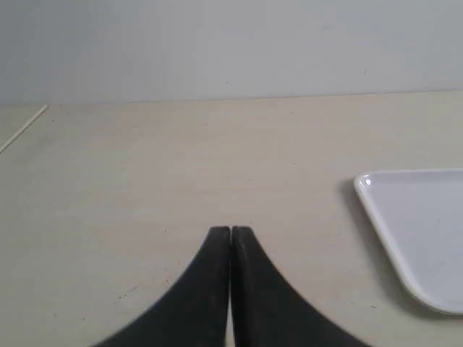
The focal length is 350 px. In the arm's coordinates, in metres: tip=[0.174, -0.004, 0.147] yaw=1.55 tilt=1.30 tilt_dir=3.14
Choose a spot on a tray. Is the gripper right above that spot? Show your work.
Tray: pixel (419, 231)
Going straight down, the gripper lands: below the picture
Gap right in the picture: about 0.179 m
Gap up in the picture: about 0.172 m
Picture right, in the arm's axes = (cos(yaw), sin(yaw)) = (cos(1.55), sin(1.55)) = (0.021, 1.000)
Picture up, in the arm's axes = (-sin(yaw), cos(yaw)) = (-1.000, 0.021)
Move = gap right * picture right + gap up * picture up = 0.179 * (0.021, 1.000) + 0.172 * (-1.000, 0.021) = (-0.168, 0.183) m
Target = tip + move = (0.174, -0.004) + (-0.168, 0.183) = (0.006, 0.179) m
Distance to move = sqrt((-0.168)^2 + 0.183^2) = 0.248 m
Lined up (within 0.02 m)? 0.248 >= 0.02, so no
